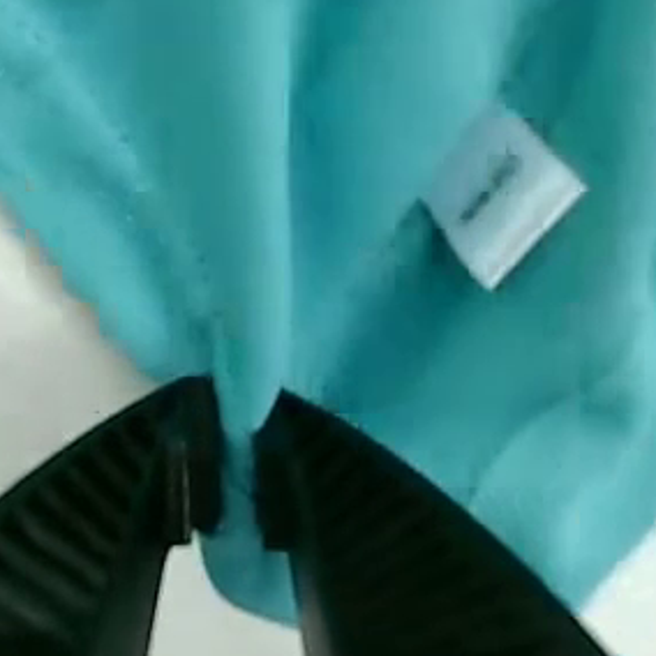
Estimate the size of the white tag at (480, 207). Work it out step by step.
Physical size ≈ 1.7 cm
Endpoints: (446, 242), (544, 144)
Size in pixels = sqrt((544 - 446)^2 + (242 - 144)^2) = 139 px
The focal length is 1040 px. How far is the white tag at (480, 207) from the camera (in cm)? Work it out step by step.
Depth = focal length * physical size / size in pixels = 1040 * 1.7 / 139 = 12.7 cm
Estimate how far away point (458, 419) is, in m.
0.141
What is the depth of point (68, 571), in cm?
9.6
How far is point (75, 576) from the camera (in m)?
0.095
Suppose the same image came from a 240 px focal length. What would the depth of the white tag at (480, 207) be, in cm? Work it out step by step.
Depth = focal length * physical size / size in pixels = 240 * 1.7 / 139 = 2.9 cm
